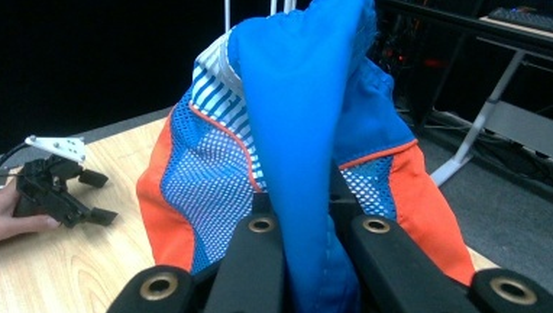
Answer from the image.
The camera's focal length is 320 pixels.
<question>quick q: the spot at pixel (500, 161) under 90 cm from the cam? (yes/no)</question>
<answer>no</answer>
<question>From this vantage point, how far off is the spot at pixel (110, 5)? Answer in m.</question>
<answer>around 1.272 m</answer>
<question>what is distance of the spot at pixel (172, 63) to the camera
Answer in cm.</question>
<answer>around 157.8 cm</answer>
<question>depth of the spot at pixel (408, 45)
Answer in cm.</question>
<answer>around 180.9 cm</answer>
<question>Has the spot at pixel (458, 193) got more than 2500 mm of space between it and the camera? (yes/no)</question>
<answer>no</answer>
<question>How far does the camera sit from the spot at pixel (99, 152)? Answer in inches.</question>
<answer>around 23.9 in</answer>
